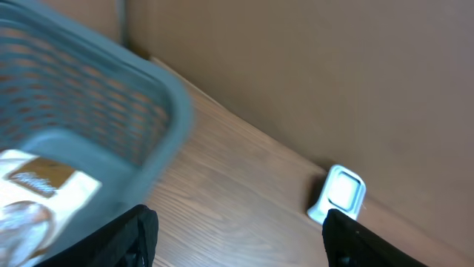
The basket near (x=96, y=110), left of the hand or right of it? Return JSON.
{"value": "left"}
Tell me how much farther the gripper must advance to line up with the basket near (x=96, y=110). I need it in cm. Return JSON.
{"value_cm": 28.3}
